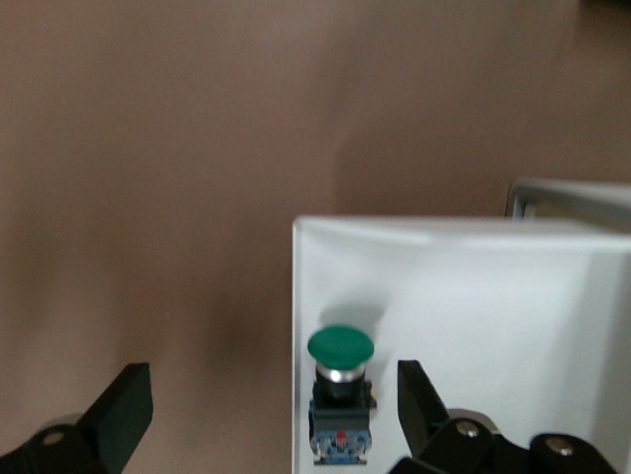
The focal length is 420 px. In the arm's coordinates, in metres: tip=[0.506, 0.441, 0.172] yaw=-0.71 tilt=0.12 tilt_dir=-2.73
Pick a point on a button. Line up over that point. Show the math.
Button: pixel (340, 388)
Going straight down, the gripper lands at: (297, 243)
Error right in the picture ≈ 0.028 m
Error up in the picture ≈ -0.045 m
Picture right, in the arm's axes = (cos(yaw), sin(yaw)) = (cos(-0.71), sin(-0.71)) = (0.758, -0.652)
Picture up, in the arm's axes = (-sin(yaw), cos(yaw)) = (0.652, 0.758)
Move = error right × picture right + error up × picture up = 0.028 × (0.758, -0.652) + (-0.045) × (0.652, 0.758) = (-0.008, -0.052) m
Goal = tip + move = (0.506, 0.441) + (-0.008, -0.052) = (0.498, 0.389) m
Distance to move = √((-0.008)² + (-0.052)²) = 0.053 m
Lined up before moving (within 0.02 m)? 0.053 ≥ 0.02, so no
